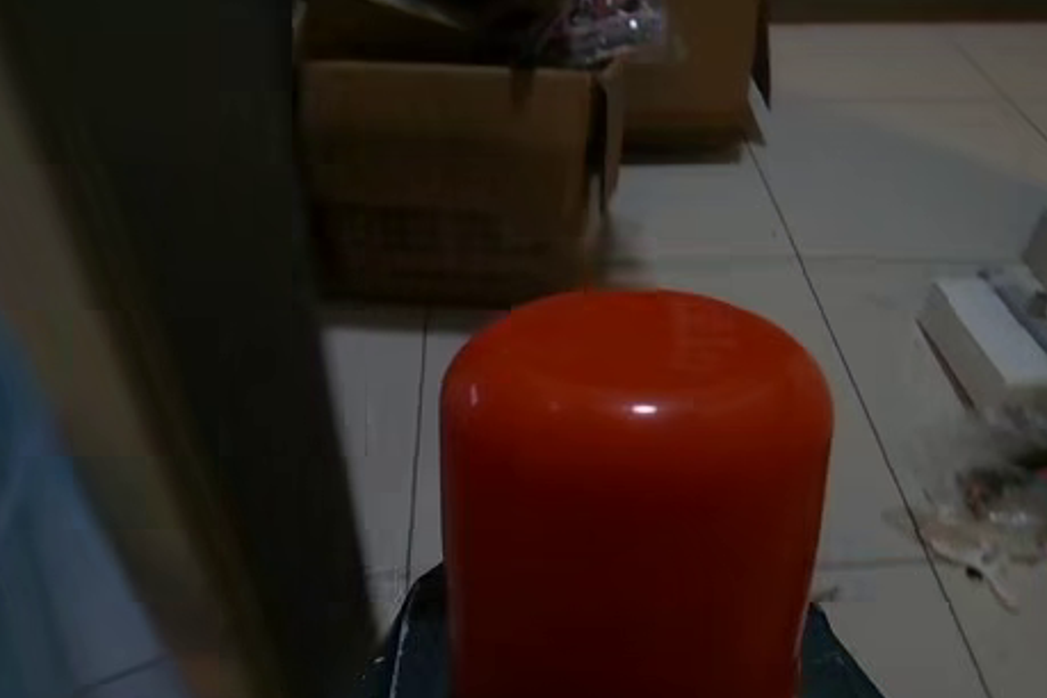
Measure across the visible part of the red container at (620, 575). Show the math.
True size ≈ 2.5 cm
Opposite edges: (448, 575), (810, 575)
Apparent size = 810 − 448 = 362 px
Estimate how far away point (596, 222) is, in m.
1.21
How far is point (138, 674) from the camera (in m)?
0.46
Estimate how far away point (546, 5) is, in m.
1.07
